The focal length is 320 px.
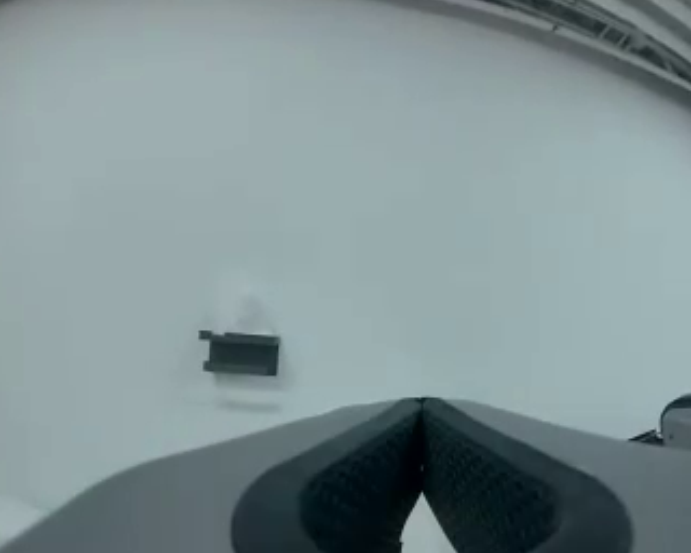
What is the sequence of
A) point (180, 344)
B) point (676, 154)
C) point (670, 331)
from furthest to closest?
point (676, 154) → point (670, 331) → point (180, 344)

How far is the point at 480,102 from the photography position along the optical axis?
103.2cm

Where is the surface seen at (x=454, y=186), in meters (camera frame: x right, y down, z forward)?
(0.334, -0.280, 0.945)

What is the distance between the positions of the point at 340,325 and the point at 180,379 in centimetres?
41.7

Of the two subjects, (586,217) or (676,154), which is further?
(676,154)

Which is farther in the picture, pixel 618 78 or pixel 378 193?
pixel 618 78

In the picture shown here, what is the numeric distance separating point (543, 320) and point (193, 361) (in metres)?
0.977

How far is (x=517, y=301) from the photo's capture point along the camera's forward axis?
0.882 meters

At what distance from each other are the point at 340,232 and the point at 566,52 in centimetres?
155.5

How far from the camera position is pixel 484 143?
99.2cm

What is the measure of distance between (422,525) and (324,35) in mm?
1477

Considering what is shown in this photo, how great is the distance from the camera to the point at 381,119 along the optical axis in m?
0.971

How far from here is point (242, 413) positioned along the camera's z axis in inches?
30.49

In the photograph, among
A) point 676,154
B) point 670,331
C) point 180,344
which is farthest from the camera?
point 676,154

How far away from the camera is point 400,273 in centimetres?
87.2

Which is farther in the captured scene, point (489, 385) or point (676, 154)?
point (676, 154)

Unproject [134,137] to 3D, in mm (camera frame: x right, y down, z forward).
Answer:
(-660, -403, 895)

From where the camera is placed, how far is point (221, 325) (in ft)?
2.404

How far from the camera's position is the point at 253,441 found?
0.082m

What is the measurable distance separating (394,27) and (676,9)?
1.433m

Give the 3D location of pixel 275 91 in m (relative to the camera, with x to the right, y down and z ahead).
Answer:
(-0.245, -0.584, 0.962)

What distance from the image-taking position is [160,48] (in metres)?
0.971

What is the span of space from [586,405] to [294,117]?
1.294m
